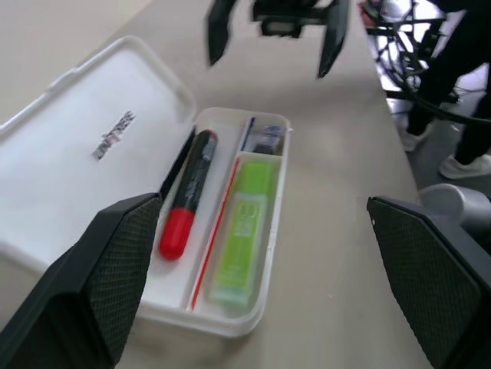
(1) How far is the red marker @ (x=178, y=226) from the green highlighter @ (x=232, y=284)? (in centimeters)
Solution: about 5.2 centimetres
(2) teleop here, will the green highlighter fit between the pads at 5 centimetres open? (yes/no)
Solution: yes
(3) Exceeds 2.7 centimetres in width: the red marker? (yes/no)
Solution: no
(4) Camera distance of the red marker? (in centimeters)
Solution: about 19.5 centimetres
